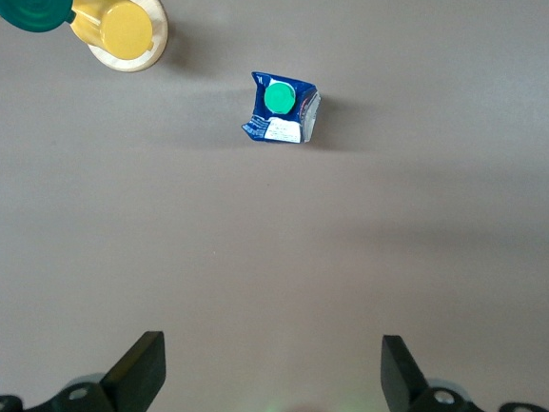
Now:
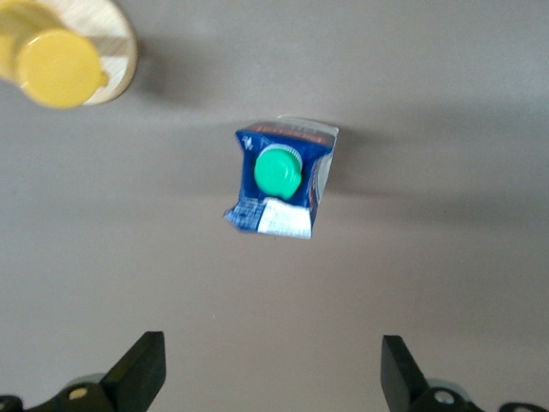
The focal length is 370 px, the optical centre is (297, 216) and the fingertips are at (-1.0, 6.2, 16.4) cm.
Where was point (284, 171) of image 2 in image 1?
[283, 97]
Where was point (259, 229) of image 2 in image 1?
[265, 137]
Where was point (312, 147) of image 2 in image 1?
[303, 84]
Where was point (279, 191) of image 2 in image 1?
[280, 110]
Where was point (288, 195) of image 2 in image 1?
[286, 112]
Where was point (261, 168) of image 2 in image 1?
[268, 95]
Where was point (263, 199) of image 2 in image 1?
[268, 118]
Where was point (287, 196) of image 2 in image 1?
[285, 113]
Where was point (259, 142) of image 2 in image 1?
[267, 79]
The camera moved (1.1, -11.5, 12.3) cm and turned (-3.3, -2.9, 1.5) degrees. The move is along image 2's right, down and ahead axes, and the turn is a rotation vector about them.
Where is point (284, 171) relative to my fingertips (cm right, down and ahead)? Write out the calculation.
Match in image 1: (283, 97)
Lens distortion: small
Corrected for the turn = (283, 97) rotated by (3.3, 2.9, -1.5) degrees = (298, 73)
Disparity in y = 73 - 171 = -98 px
Pixels from centre = 73 - 216 = -143 px
Depth = (focal length * move down - pixels from centre * move ahead) / disparity = (370 * (-11.5) - (-143) * 12.3) / (-98) = (-4255 - (-1758.9)) / (-98) = -2496.1 / (-98) = 25.5 cm
Right of the camera = (x - centre x) * depth / focal length = (284 - 297) * 25.5 / 370 = -0.9 cm
Down from the camera = (y - centre y) * depth / focal length = (171 - 216) * 25.5 / 370 = -3.1 cm
From the fingertips = (right, down, depth) - fingertips = (-0.9, -3.1, 25.5) - (-1.0, 6.2, 16.4) = (0.1, -9.3, 9.1) cm
Between the fingers? no
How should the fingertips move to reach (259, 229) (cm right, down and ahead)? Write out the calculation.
Match in image 1: (265, 137)
Lens distortion: small
Corrected for the turn = (265, 137) rotated by (3.3, 2.9, -1.5) degrees = (281, 115)
Disparity in y = 115 - 229 = -114 px
Pixels from centre = 115 - 216 = -101 px
Depth = (focal length * move down - pixels from centre * move ahead) / disparity = (370 * (-11.5) - (-101) * 12.3) / (-114) = (-4255 - (-1242.3)) / (-114) = -3012.7 / (-114) = 26.4 cm
Right of the camera = (x - centre x) * depth / focal length = (259 - 297) * 26.4 / 370 = -2.7 cm
Down from the camera = (y - centre y) * depth / focal length = (229 - 216) * 26.4 / 370 = 0.9 cm
From the fingertips = (right, down, depth) - fingertips = (-2.7, 0.9, 26.4) - (-1.0, 6.2, 16.4) = (-1.7, -5.3, 10.0) cm
Between the fingers? no
